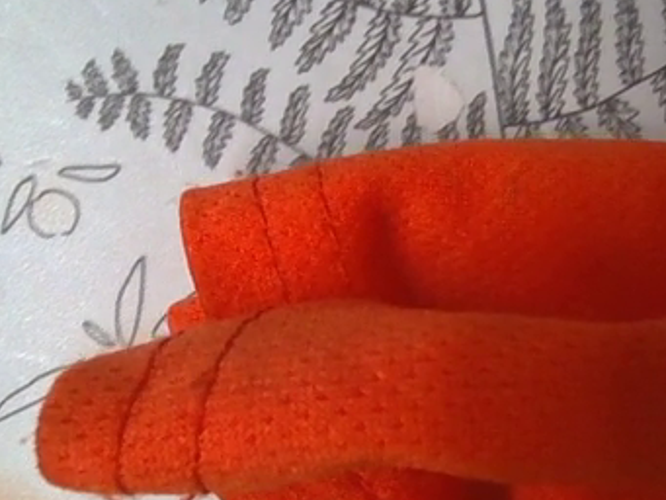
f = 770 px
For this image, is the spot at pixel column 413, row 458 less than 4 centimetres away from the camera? no
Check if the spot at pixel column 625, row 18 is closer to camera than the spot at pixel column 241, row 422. no
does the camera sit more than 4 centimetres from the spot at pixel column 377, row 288 yes
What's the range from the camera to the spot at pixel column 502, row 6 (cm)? 9.0
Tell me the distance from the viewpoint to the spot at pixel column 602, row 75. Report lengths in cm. 8.9
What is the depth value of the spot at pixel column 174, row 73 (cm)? 9.2
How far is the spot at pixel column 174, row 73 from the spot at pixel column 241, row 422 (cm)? 4.5
